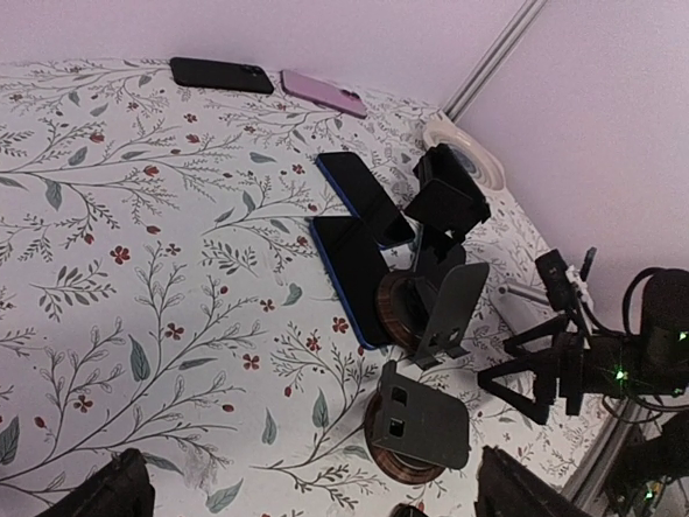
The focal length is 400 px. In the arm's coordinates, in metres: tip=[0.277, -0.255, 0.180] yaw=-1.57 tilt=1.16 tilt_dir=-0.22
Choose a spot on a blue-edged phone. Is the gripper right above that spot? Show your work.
Blue-edged phone: at (345, 244)
Where the gripper would land: (196, 506)
Offset right in the picture ≈ 0.113 m
Offset up in the picture ≈ 0.252 m
Picture right, in the arm's axes = (cos(yaw), sin(yaw)) = (cos(-1.57), sin(-1.57)) = (0.001, -1.000)
Picture up, in the arm's axes = (-sin(yaw), cos(yaw)) = (1.000, 0.001)
Move = offset right × picture right + offset up × picture up = 0.113 × (0.001, -1.000) + 0.252 × (1.000, 0.001) = (0.252, -0.113) m
New position = tip + move = (0.277, -0.255) + (0.252, -0.113) = (0.529, -0.368) m
Distance to move = √(0.252² + (-0.113)²) = 0.276 m
Lined up (within 0.02 m)? 0.276 ≥ 0.02, so no
